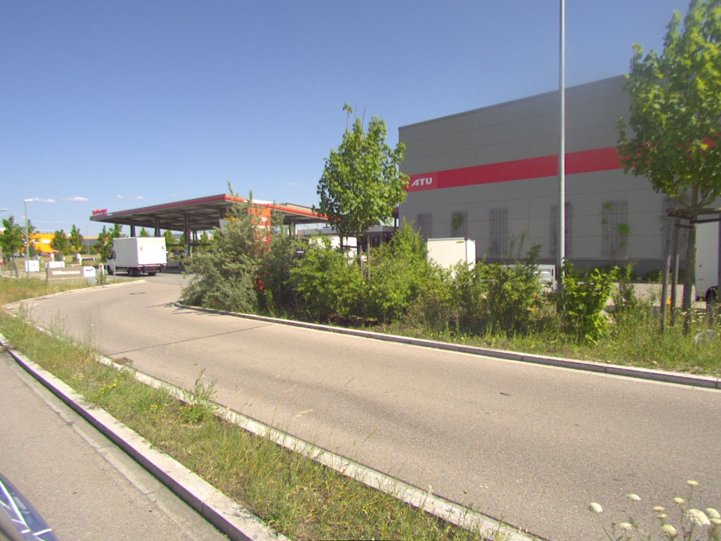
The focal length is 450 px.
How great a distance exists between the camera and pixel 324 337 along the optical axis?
336 inches

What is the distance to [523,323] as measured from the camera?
26.5ft

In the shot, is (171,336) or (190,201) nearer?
(171,336)

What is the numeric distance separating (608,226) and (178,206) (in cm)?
3436

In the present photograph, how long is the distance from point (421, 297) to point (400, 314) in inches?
30.9

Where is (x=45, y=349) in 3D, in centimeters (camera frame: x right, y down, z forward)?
(-548, 134, 786)

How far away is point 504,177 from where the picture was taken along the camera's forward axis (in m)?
24.1

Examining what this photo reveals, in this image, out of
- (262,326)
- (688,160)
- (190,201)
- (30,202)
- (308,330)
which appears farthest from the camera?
(190,201)

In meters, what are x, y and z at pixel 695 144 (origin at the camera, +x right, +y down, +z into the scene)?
(4.71, -1.73, 6.29)

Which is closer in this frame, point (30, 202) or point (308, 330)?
point (308, 330)

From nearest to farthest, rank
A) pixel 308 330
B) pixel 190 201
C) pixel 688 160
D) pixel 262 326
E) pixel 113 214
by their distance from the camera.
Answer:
pixel 688 160 < pixel 308 330 < pixel 262 326 < pixel 190 201 < pixel 113 214

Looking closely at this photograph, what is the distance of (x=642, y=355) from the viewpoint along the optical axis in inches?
242

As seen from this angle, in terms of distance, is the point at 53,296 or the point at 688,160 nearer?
the point at 688,160

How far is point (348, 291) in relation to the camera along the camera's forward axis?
33.7 feet

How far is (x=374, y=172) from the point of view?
435 inches

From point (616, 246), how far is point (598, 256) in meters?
0.83

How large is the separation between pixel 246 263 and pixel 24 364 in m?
6.55

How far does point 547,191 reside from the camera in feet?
74.0

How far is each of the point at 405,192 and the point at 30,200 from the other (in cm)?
2707

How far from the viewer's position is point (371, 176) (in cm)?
1140

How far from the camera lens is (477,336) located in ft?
24.8

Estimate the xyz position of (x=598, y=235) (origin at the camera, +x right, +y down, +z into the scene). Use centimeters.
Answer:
(1114, -159, 2100)

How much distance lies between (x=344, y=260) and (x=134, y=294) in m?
17.4
